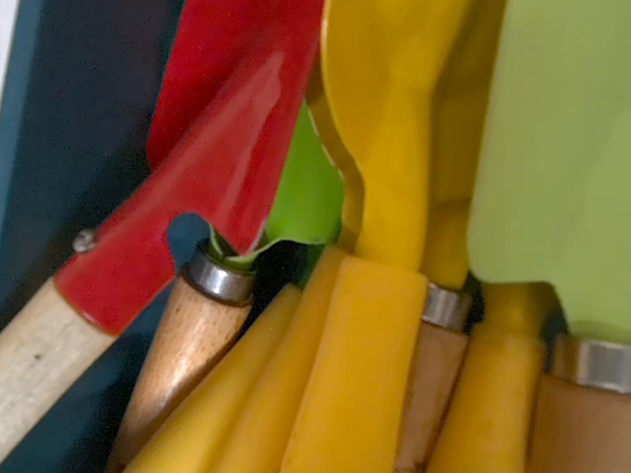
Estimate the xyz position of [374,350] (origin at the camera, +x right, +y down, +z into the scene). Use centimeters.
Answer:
(1.1, 2.0, 9.0)

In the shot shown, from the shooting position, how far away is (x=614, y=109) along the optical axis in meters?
0.092

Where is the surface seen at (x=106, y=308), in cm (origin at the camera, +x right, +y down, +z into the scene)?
(-4.6, 1.5, 10.7)

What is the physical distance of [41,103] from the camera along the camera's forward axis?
3.88 inches

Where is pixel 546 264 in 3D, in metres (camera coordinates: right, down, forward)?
(0.042, 0.005, 0.093)

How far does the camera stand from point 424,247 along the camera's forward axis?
10.0 cm

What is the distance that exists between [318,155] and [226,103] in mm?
22

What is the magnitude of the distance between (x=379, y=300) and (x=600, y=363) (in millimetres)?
40

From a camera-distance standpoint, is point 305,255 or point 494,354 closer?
point 494,354

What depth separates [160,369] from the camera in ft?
0.393

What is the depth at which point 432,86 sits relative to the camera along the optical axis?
105 millimetres

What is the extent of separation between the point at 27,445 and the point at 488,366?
109mm

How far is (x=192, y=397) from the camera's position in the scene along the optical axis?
112mm

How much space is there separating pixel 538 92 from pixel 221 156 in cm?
6.2

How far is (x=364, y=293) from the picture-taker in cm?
9.2

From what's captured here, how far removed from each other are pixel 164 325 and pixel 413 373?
0.203 ft

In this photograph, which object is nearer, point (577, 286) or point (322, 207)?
point (577, 286)

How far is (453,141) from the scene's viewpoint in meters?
0.106

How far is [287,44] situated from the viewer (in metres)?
0.110
